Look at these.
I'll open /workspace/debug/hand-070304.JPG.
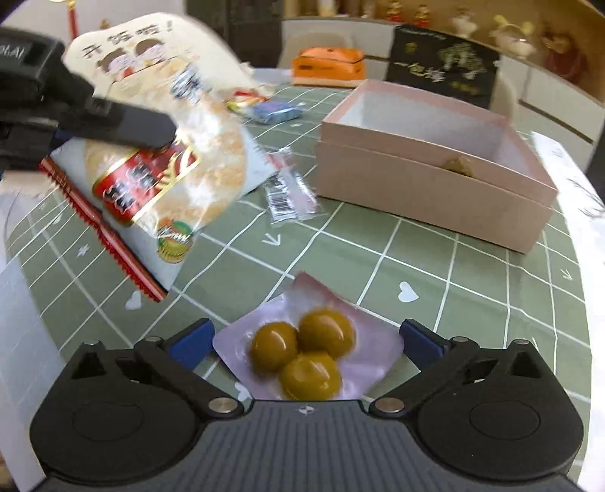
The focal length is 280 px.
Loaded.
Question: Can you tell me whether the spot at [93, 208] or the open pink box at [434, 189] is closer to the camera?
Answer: The spot at [93, 208]

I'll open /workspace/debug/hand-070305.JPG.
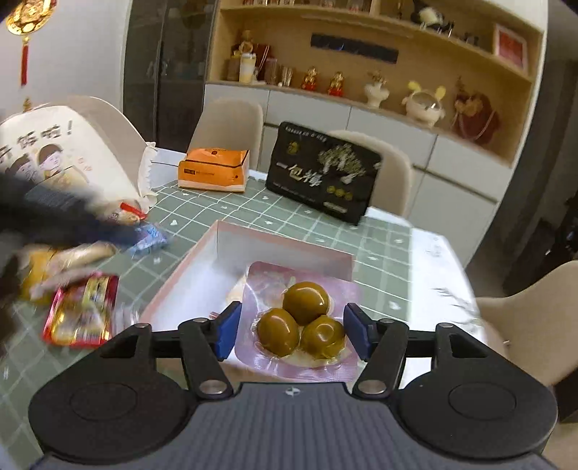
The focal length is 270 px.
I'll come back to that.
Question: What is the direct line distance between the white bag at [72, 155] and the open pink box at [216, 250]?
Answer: Around 349 millimetres

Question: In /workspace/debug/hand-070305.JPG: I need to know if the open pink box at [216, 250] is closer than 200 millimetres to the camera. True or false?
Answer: False

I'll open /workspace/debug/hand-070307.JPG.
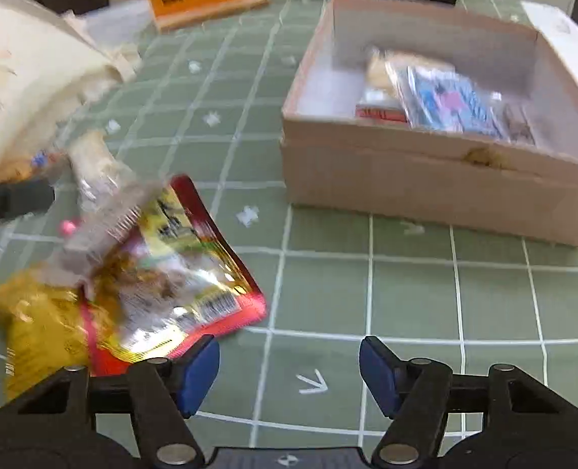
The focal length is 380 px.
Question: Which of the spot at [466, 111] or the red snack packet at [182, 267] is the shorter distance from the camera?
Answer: The red snack packet at [182, 267]

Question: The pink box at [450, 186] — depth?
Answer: Around 188 millimetres

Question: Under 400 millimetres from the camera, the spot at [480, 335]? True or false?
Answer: True

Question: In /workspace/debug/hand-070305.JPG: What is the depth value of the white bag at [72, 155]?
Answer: Around 353 millimetres

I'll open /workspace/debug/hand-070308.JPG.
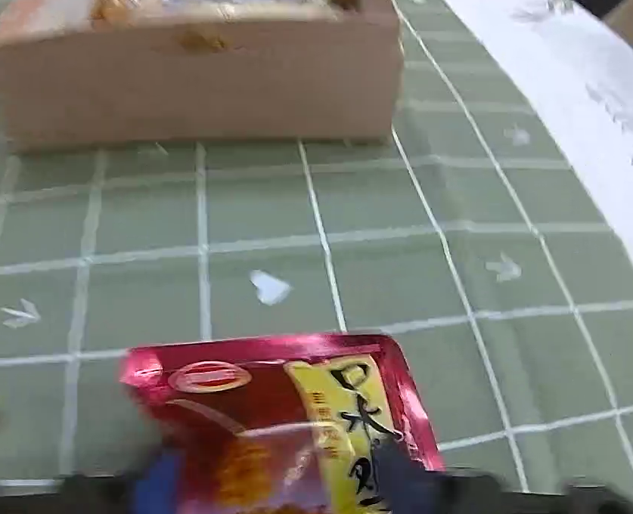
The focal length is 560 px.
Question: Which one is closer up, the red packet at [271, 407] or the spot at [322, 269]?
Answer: The red packet at [271, 407]

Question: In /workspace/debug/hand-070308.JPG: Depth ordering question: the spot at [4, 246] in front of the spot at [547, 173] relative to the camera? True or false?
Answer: True

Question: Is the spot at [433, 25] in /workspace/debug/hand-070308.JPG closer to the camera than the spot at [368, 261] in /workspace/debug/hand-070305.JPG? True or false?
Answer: True

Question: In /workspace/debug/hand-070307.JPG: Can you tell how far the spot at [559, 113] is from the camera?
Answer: Around 225 millimetres

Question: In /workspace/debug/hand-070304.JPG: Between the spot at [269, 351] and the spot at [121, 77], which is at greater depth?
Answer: The spot at [121, 77]

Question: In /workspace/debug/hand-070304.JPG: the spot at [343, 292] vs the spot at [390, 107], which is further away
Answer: The spot at [390, 107]

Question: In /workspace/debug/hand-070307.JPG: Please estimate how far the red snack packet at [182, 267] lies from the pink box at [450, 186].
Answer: Around 148 millimetres

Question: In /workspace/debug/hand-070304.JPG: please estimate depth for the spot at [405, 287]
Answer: Around 171 millimetres

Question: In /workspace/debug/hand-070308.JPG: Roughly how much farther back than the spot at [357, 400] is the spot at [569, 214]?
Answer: Around 132 millimetres

